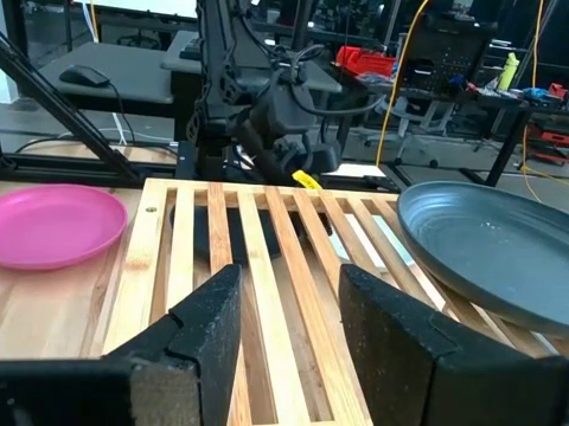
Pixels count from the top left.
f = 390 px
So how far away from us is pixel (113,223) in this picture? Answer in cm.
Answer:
around 53.2 centimetres
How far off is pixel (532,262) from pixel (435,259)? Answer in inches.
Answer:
around 4.5 inches
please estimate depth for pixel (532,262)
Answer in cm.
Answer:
around 31.5 centimetres
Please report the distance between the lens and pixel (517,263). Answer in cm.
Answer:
around 31.0 centimetres
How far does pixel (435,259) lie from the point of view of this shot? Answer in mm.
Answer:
around 258 millimetres
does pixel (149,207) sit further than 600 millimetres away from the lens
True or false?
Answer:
false
